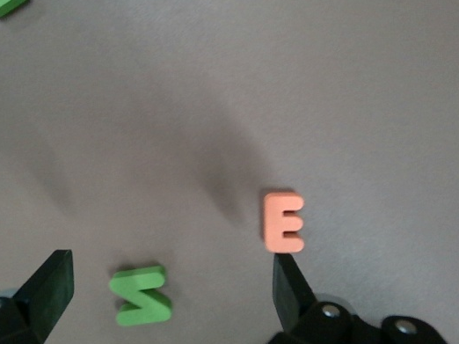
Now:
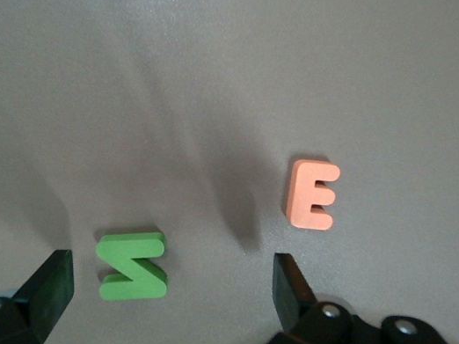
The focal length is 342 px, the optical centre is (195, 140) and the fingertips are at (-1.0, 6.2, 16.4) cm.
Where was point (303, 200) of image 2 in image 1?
[275, 227]
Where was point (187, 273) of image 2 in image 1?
[187, 298]
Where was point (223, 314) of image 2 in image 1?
[224, 329]
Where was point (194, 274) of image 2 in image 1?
[194, 297]
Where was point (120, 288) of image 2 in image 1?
[134, 315]
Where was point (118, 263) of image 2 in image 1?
[128, 294]
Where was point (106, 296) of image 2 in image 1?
[123, 323]
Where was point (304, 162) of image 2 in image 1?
[272, 195]
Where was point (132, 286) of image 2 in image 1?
[143, 312]
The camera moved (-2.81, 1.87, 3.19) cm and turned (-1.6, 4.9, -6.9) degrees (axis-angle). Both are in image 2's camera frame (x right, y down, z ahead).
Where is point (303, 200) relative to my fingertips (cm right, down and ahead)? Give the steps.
Match in image 1: (275, 227)
Lens distortion: small
With the camera's turn undone = (275, 227) rotated by (1.6, -4.9, 6.9) degrees = (234, 223)
Parallax in x = 234 - 303 = -69 px
Pixels from centre = 234 - 195 = 39 px
Depth = (focal length * move right - pixels from centre * move ahead) / parallax = (342 * (-2.81) - 39 * 3.19) / (-69) = (-961.02 - 124.41) / (-69) = -1085.43 / (-69) = 15.7 cm
Right of the camera = (x - centre x) * depth / focal length = (303 - 195) * 15.7 / 342 = 5.0 cm
Down from the camera = (y - centre y) * depth / focal length = (200 - 140) * 15.7 / 342 = 2.8 cm
Offset = (right, down, depth) - fingertips = (5.0, 2.8, 15.7) - (-1.0, 6.2, 16.4) = (6.0, -3.4, -0.7) cm
Between the fingers? no
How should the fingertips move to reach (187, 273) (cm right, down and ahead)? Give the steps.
Match in image 1: (187, 298)
Lens distortion: small
With the camera's turn undone = (187, 298) rotated by (1.6, -4.9, 6.9) degrees = (140, 284)
Parallax in x = 140 - 187 = -47 px
Pixels from centre = 140 - 195 = -55 px
Depth = (focal length * move right - pixels from centre * move ahead) / parallax = (342 * (-2.81) - (-55) * 3.19) / (-47) = (-961.02 - (-175.45)) / (-47) = -785.57 / (-47) = 16.7 cm
Right of the camera = (x - centre x) * depth / focal length = (187 - 195) * 16.7 / 342 = -0.4 cm
Down from the camera = (y - centre y) * depth / focal length = (273 - 140) * 16.7 / 342 = 6.5 cm
Offset = (right, down, depth) - fingertips = (-0.4, 6.5, 16.7) - (-1.0, 6.2, 16.4) = (0.6, 0.3, 0.3) cm
Between the fingers? yes
